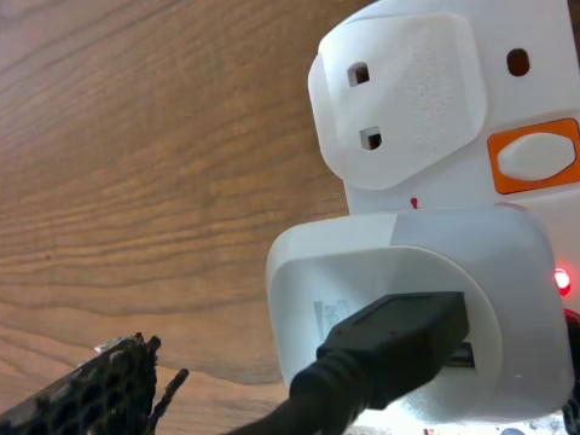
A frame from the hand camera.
what's the in-plane offset to the white adapter from the tool tip's line
Right by 0.018 m and up by 0.032 m

Compute the x-y correction (tool frame, no approach) needed to point the gripper at the orange switch.
Right by 0.049 m and up by 0.044 m

Tell me the along-axis distance from the gripper's tips to the orange switch.
0.021 m

